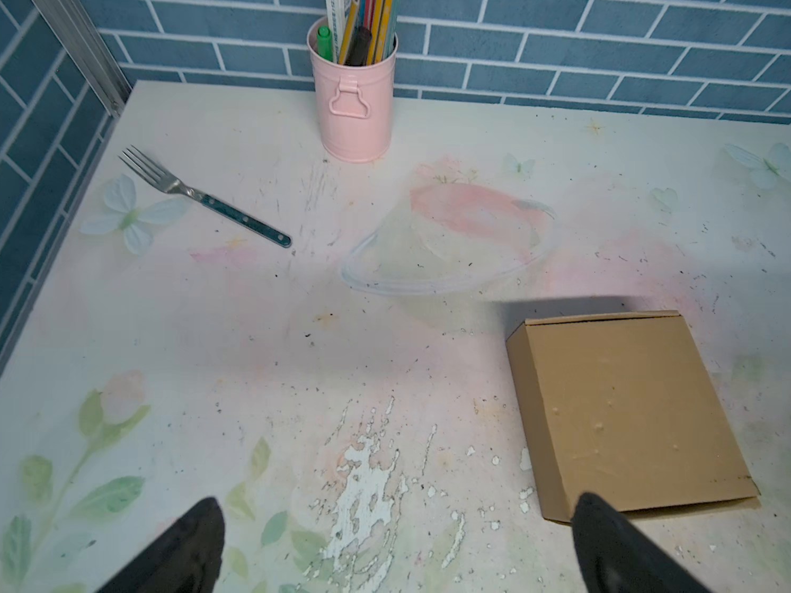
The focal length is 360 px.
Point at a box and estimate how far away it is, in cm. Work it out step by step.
Position in the image: (629, 435)
Edges: (523, 423), (721, 406)
Span in the image = √((721 − 523)² + (423 − 406)²) = 199 px
True span ≈ 16.6 cm
Distance from the camera = focal length × true span ÷ span in the image = 360 × 16.6 ÷ 199 = 30.0 cm
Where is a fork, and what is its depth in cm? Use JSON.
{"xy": [145, 168], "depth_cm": 44.1}
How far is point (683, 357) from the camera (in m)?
0.323
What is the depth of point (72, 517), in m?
0.291
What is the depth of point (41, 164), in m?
0.431
